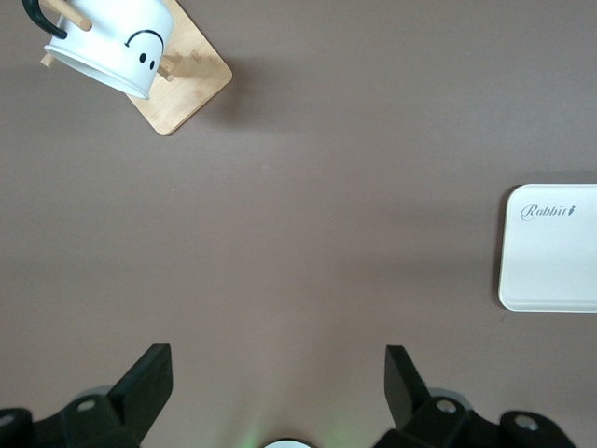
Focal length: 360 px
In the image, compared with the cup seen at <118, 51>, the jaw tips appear lower.
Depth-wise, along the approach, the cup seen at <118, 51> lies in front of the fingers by 18 cm.
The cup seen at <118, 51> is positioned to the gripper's left.
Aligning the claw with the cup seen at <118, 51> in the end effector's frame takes 16 cm to the left and 21 cm up.
